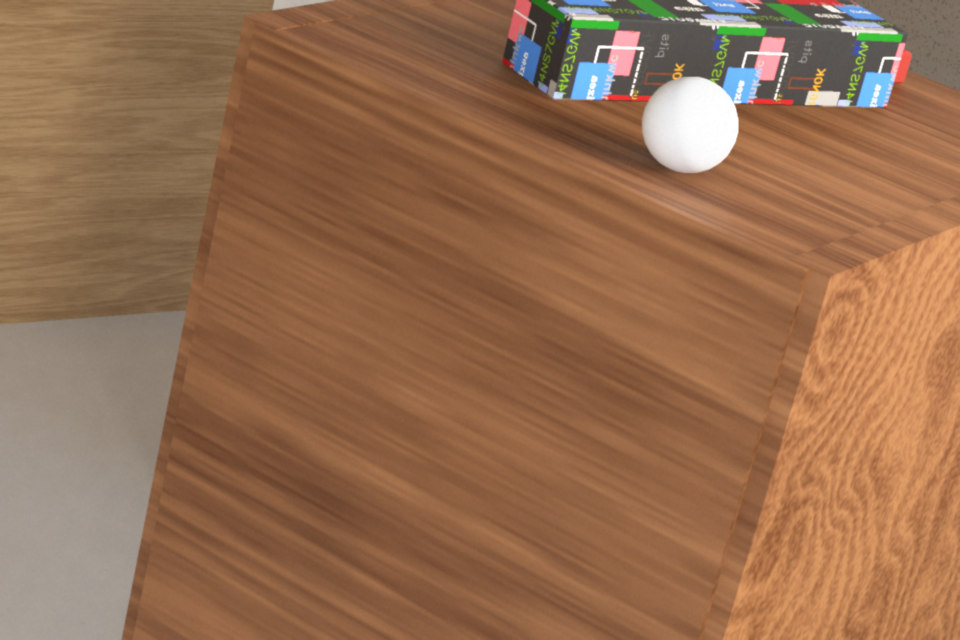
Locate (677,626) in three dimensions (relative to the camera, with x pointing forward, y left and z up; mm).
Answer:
(1063, -79, -123)

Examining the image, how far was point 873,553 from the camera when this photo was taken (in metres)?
1.16

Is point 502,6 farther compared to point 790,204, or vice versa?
point 502,6

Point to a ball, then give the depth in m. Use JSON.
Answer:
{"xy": [689, 124], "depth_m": 1.047}

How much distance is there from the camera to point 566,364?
1.07m

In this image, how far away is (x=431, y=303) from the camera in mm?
1101

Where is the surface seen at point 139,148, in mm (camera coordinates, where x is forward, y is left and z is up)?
(4187, 536, 270)

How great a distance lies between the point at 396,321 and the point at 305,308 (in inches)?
1.91

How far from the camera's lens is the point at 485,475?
1103 millimetres

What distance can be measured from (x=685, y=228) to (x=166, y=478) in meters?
0.31

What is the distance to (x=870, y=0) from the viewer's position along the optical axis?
4.93 meters

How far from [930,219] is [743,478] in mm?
142

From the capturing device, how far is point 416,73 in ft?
3.65

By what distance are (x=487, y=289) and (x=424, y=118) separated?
74 millimetres

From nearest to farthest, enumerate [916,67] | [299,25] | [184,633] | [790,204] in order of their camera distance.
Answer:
[790,204] → [299,25] → [184,633] → [916,67]

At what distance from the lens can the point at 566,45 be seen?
3.649ft

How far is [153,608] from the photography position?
1.23 m
